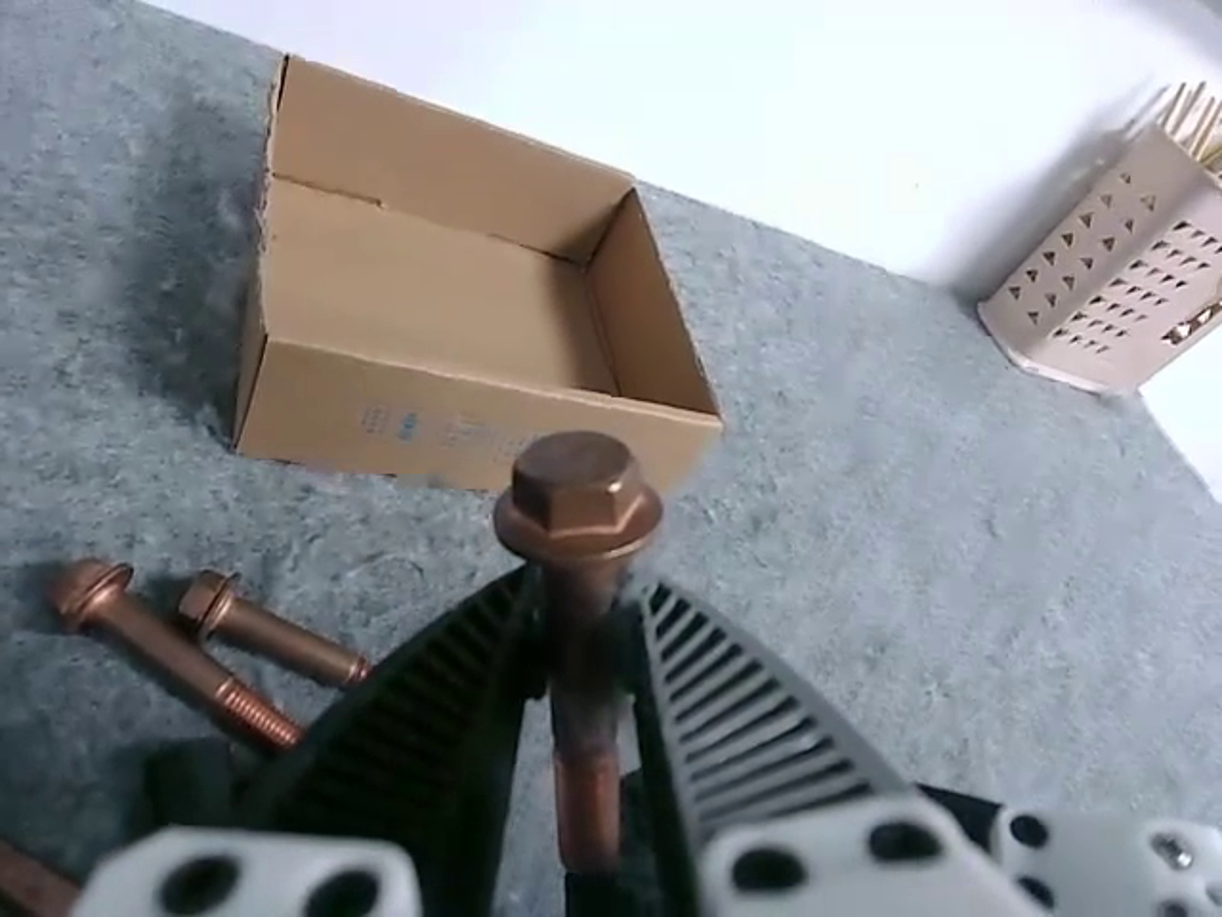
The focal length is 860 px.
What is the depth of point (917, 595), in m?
0.375
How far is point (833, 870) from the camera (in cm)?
7.4
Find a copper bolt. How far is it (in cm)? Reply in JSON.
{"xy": [575, 503], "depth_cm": 9.8}
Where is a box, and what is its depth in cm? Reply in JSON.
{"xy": [459, 409], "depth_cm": 26.3}
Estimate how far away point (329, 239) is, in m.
0.342
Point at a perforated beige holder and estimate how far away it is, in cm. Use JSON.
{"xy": [1127, 258], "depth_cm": 55.5}
